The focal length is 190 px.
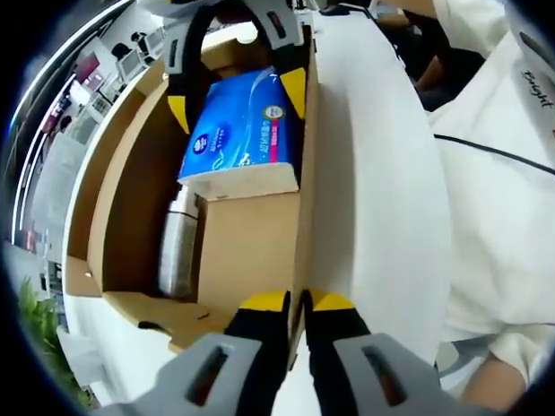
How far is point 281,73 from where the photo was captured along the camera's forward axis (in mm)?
119

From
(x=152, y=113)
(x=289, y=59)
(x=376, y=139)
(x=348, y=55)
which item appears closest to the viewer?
(x=289, y=59)

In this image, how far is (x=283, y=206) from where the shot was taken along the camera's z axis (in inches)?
6.77

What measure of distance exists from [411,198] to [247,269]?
166 mm

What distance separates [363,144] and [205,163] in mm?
153

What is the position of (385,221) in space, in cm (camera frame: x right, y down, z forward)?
(9.5, 1.2, 14.8)

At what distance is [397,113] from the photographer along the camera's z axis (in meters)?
0.18

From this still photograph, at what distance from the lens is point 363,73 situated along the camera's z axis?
210 mm

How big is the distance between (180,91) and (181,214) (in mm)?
116

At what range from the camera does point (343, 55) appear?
0.24 metres

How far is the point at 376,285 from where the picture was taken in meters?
0.13

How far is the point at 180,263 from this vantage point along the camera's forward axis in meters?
0.16

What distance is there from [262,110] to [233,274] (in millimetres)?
146

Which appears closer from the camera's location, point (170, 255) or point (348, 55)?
point (170, 255)

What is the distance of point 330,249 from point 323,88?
0.21m

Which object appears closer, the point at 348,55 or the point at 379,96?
the point at 379,96

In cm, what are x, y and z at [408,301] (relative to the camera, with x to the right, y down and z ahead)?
(11.2, 8.2, 12.0)

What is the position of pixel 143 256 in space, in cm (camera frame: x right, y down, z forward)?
(-13.0, 4.6, 14.5)

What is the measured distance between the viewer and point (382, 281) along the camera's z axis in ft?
0.44

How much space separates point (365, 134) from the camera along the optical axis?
17.9 cm

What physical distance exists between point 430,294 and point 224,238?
20.4 centimetres

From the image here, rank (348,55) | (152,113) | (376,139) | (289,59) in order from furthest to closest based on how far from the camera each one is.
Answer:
(348,55) > (376,139) > (152,113) > (289,59)
